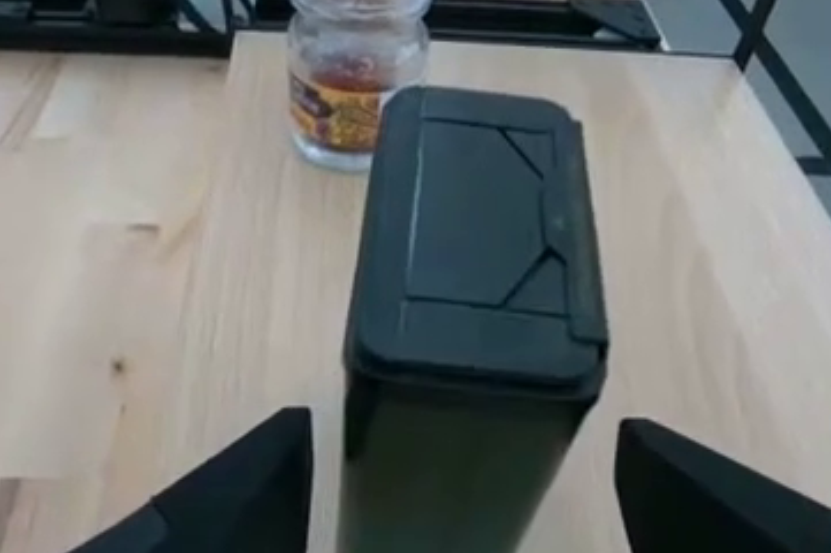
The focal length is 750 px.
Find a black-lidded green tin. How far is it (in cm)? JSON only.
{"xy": [463, 337], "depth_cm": 8.7}
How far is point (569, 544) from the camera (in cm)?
16.0
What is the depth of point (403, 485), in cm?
10.3
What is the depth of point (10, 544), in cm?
29.5
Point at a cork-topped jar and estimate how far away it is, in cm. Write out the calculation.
Position in the image: (357, 40)
Opposite edges: (286, 45), (426, 51)
Size in the image = √((426 − 286)² + (51 − 45)²) = 140 px
Physical size ≈ 4.0 cm
Depth = focal length × physical size ÷ size in the image = 750 × 4.0 ÷ 140 = 21.4 cm
